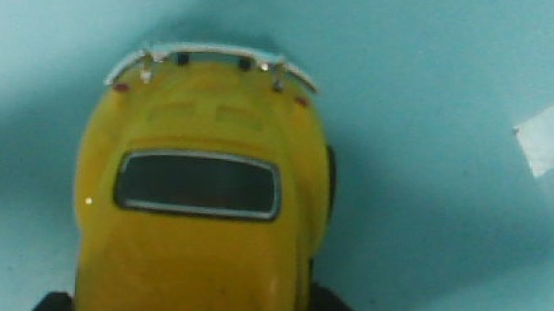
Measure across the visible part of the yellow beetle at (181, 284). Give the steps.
Real size ~ 3.8 cm
Edges: (77, 278), (308, 293)
Apparent size = sqrt((308 - 77)**2 + (293 - 278)**2) = 231 px
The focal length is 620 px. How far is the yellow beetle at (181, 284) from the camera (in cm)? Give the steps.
Depth = focal length * real size / apparent size = 620 * 3.8 / 231 = 10.2 cm
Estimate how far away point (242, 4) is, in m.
0.125
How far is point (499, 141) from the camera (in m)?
0.127
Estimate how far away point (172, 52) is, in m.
0.117
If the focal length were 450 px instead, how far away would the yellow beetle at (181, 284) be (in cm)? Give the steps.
Depth = focal length * real size / apparent size = 450 * 3.8 / 231 = 7.4 cm
